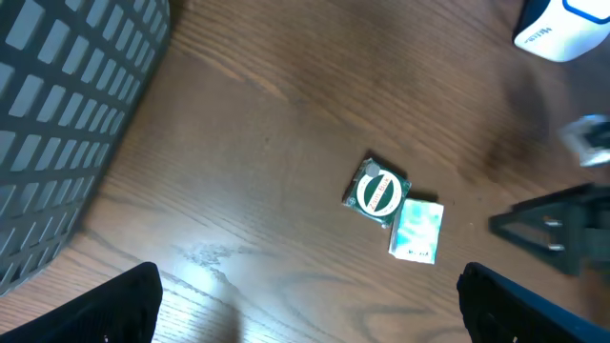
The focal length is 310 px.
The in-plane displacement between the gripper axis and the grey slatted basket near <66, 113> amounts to 18 centimeters to the left and 1 centimeter up.
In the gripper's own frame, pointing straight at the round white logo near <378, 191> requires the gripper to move down.
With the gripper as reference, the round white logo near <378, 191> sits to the right.
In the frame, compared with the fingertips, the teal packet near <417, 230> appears higher.
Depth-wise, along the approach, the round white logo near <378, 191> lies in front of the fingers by 26 centimeters.
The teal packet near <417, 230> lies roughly 32 centimeters from the fingertips.
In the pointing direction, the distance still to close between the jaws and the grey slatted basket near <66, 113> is 15 centimeters.
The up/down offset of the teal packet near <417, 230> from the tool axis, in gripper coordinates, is 16 centimeters down.
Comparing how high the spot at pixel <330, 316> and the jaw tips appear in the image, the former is lower.
